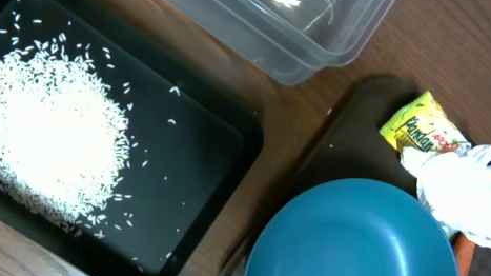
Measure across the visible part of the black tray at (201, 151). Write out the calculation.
Real size ≈ 20.5 cm
Opposite edges: (0, 219), (128, 27)
Size in the image = √((128 − 0)² + (219 − 27)²) = 231 px
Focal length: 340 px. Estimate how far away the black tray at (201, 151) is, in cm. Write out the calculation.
Depth = focal length × real size / size in the image = 340 × 20.5 / 231 = 30.2 cm
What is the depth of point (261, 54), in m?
0.310
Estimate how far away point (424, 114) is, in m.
0.326
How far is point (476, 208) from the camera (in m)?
0.331
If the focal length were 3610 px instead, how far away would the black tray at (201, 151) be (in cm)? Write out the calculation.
Depth = focal length × real size / size in the image = 3610 × 20.5 / 231 = 320.4 cm
